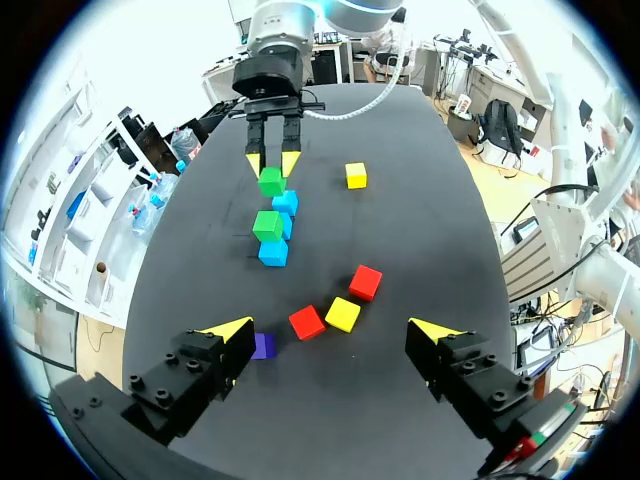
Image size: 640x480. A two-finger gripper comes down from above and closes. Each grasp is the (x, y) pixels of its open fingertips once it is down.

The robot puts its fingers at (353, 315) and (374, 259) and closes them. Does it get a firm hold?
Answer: No

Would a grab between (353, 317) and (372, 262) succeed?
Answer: No

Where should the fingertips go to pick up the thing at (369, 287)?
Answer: [[346, 279], [384, 293]]

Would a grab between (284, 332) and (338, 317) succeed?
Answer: No

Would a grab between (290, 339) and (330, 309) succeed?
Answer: No

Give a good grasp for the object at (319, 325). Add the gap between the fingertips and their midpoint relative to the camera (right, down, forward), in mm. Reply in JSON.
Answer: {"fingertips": [[302, 301], [319, 348]], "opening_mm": 62, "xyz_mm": [-23, 97, 240]}

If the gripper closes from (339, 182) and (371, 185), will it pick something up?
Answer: Yes

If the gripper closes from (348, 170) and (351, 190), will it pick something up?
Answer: Yes

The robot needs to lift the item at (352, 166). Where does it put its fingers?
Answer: [[340, 180], [370, 178]]

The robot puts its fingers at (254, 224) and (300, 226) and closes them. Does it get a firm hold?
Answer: Yes

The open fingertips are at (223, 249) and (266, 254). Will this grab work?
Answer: No

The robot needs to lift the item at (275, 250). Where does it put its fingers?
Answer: [[254, 244], [293, 228]]

